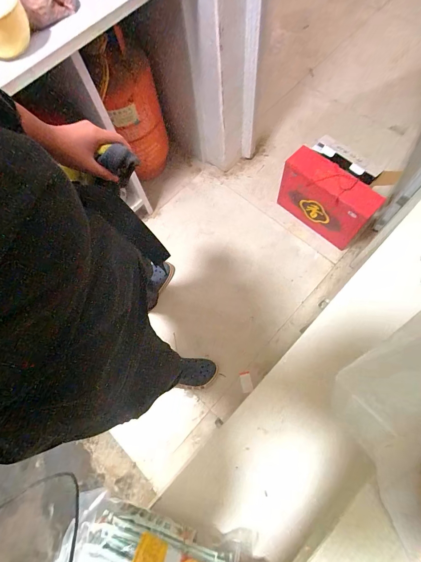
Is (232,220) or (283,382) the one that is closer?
(283,382)

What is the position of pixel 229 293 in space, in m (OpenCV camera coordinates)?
(0.085, 0.056, 1.240)

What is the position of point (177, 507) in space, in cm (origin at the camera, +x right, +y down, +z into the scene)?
(-5.6, 38.2, 47.6)

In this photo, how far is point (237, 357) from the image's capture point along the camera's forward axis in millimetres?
1107

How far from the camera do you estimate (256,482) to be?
0.489 m

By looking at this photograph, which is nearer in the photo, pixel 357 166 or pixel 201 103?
pixel 357 166

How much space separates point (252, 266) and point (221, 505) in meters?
0.921

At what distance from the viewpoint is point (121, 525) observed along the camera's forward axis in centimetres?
43.5

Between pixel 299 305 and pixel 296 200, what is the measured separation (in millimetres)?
441

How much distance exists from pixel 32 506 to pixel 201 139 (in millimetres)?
1637

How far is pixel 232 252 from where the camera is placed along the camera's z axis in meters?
1.296

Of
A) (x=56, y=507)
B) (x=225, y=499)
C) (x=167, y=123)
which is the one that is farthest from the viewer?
(x=167, y=123)

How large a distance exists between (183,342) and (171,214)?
605 mm

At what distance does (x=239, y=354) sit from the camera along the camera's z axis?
1.111 m

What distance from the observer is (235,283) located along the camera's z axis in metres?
1.261

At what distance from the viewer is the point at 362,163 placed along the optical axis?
1.035 m

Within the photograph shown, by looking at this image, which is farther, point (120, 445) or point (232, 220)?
point (232, 220)

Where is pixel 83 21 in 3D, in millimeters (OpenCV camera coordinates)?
(-353, -721, 781)

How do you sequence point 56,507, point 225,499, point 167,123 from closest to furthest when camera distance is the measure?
point 225,499 < point 56,507 < point 167,123

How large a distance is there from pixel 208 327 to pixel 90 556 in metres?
0.812

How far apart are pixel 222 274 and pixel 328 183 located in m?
0.559

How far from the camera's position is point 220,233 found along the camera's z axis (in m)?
1.323

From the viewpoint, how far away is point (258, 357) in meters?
1.086
